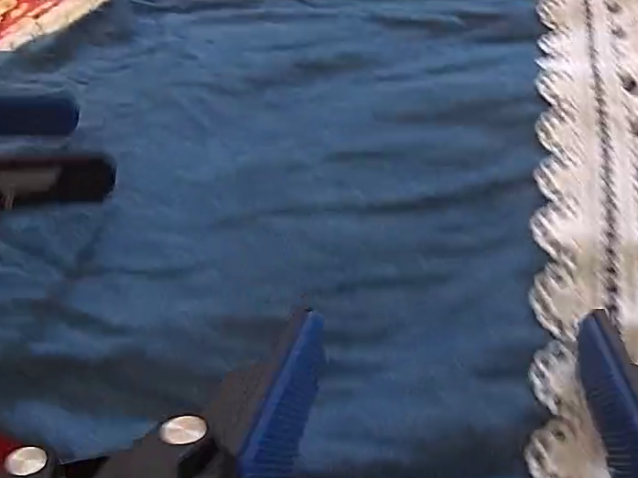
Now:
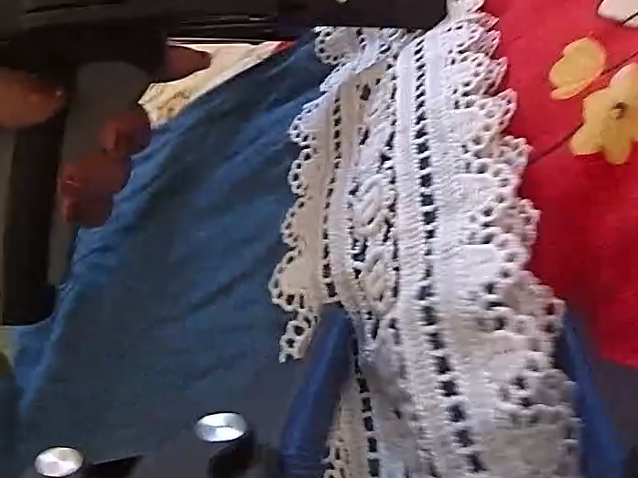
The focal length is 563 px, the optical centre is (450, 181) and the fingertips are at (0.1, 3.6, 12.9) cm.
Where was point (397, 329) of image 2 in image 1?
out of view
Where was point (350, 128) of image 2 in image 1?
[616, 112]
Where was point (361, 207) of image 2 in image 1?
out of view
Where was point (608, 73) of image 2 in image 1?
out of view
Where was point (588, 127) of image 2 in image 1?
out of view
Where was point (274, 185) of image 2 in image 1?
[498, 123]
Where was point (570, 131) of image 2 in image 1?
out of view
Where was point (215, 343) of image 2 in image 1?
[407, 256]
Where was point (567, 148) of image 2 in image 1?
out of view
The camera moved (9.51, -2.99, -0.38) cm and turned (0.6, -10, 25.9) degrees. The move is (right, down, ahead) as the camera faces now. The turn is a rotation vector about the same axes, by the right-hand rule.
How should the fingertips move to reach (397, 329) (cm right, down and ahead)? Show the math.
In image 1: out of view, so can't triangulate
Estimated depth ≈ 10.8 cm
Right of the camera = (x - centre x) × depth / focal length = (397 - 450) × 10.8 / 563 = -1.0 cm
Down from the camera = (y - centre y) × depth / focal length = (329 - 181) × 10.8 / 563 = 2.8 cm
Offset = (right, down, depth) - fingertips = (-1.0, 2.8, 10.8) - (0.1, 3.6, 12.9) = (-1.1, -0.8, -2.1) cm
Between the fingers? maybe
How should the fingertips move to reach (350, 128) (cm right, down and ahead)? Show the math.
In image 1: (616, 112)
Lens distortion: small
Without the rotation = (616, 112) rotated by (-0.6, 10, -25.9) degrees = (676, 21)
Parallax in x = 676 - 350 = 326 px
Pixels from centre = 676 - 450 = 226 px
Depth = (focal length × move right - pixels from centre × move ahead) / parallax = (563 × 9.51 - 226 × (-0.38)) / 326 = (5354.13 - (-85.88)) / 326 = 5440.01 / 326 = 16.7 cm
Right of the camera = (x - centre x) × depth / focal length = (350 - 450) × 16.7 / 563 = -3.0 cm
Down from the camera = (y - centre y) × depth / focal length = (128 - 181) × 16.7 / 563 = -1.6 cm
Offset = (right, down, depth) - fingertips = (-3.0, -1.6, 16.7) - (0.1, 3.6, 12.9) = (-3.1, -5.2, 3.8) cm
Between the fingers? no
